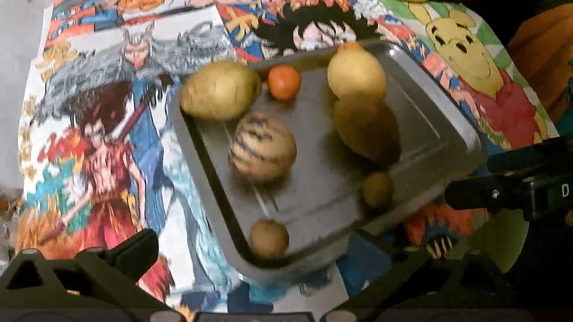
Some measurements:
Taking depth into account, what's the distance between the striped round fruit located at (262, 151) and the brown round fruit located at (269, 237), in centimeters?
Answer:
In the real scene, the striped round fruit located at (262, 151) and the brown round fruit located at (269, 237) are separated by 6.0 centimeters, point to point.
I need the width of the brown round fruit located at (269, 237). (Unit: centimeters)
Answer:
The physical width of the brown round fruit located at (269, 237) comes out to 2.8 centimeters.
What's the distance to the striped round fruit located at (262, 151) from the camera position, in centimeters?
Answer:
The striped round fruit located at (262, 151) has a depth from the camera of 20.9 centimeters.
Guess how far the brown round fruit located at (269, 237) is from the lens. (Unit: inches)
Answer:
From the lens, the brown round fruit located at (269, 237) is about 8.0 inches away.
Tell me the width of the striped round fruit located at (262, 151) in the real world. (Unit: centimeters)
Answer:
The span of the striped round fruit located at (262, 151) from edge to edge is 4.9 centimeters.
